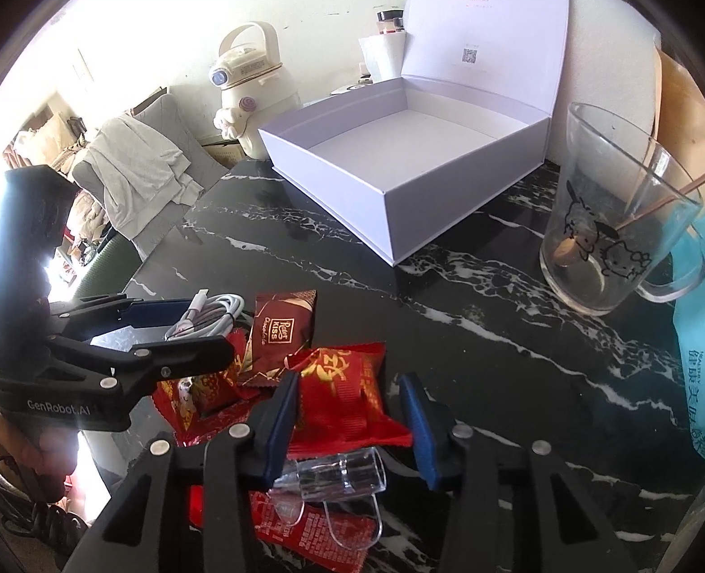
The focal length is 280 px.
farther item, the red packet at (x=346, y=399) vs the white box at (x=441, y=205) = the white box
